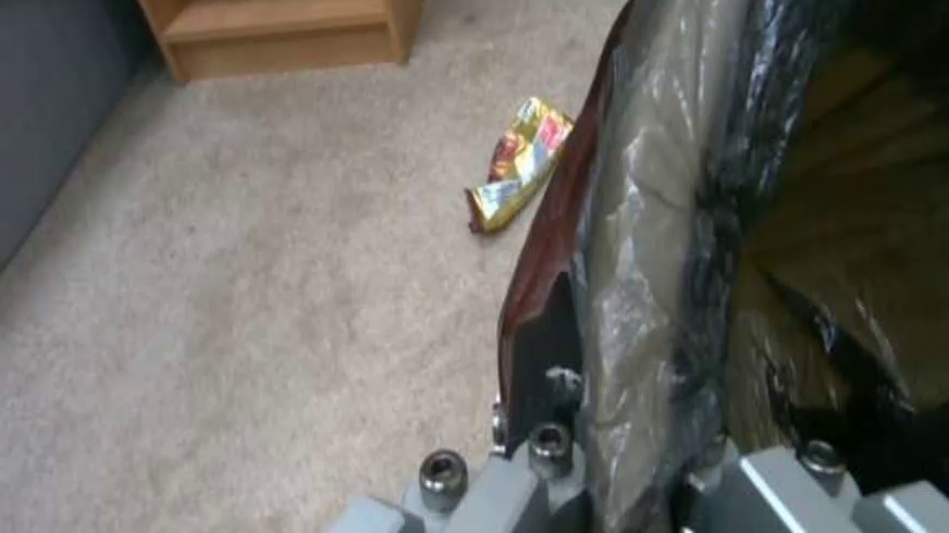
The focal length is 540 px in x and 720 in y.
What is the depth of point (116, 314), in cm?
61.1
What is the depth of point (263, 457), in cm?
49.3
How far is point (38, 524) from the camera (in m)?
0.476
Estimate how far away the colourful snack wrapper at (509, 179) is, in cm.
68.2
